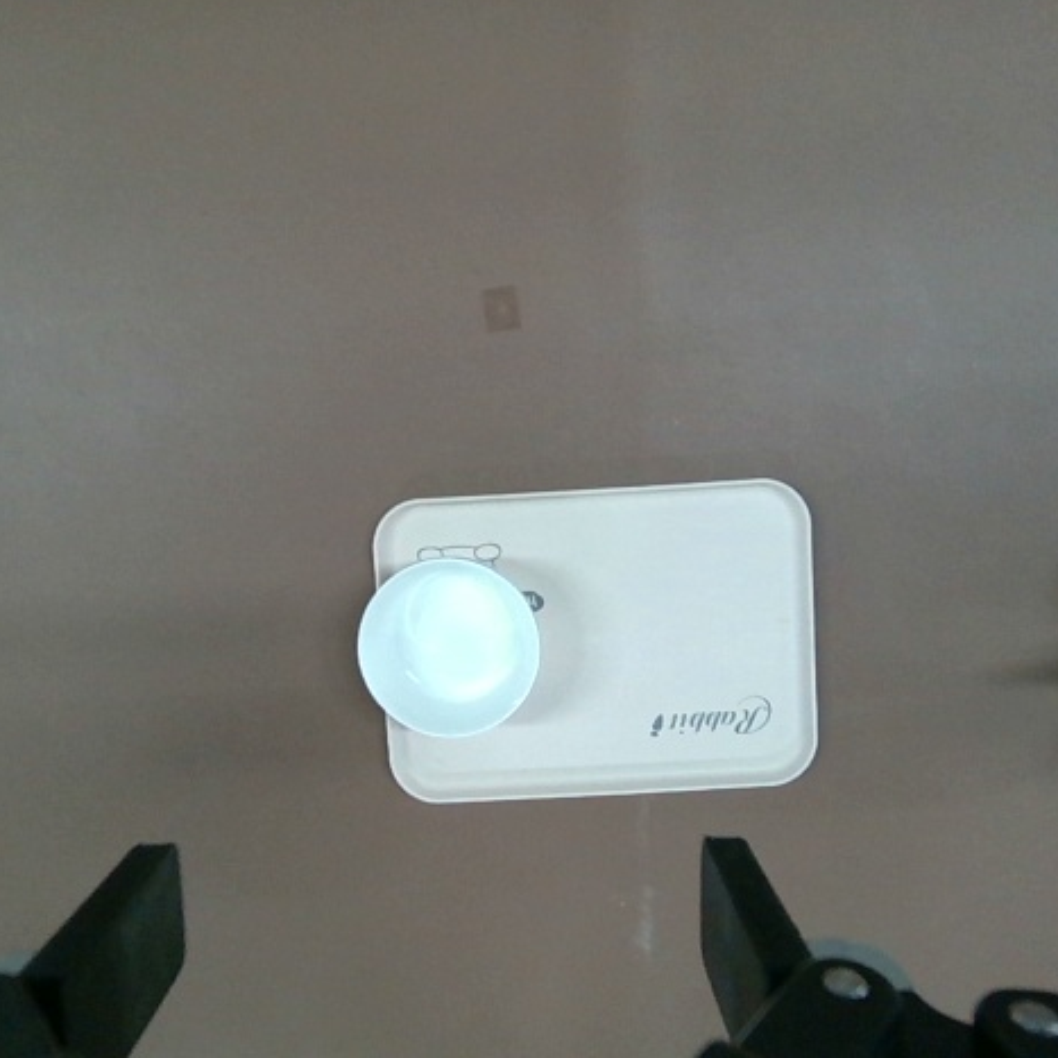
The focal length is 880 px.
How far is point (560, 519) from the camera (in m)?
0.621
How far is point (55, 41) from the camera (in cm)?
60.3
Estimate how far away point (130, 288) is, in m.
0.617
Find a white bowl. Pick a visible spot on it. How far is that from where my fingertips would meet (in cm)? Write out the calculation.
Where the fingertips would meet: pixel (445, 856), depth ≈ 16.4 cm
White bowl: pixel (445, 633), depth ≈ 61.6 cm
Ahead = object depth − fingertip depth = 61.6 − 16.4 = 45.2 cm
Right of the fingertips ≈ -2.9 cm
Down from the fingertips ≈ 1.4 cm
Total distance = √(ahead² + right² + down²) = √(45.2² + (-2.9)² + 1.4²) = 45.3 cm
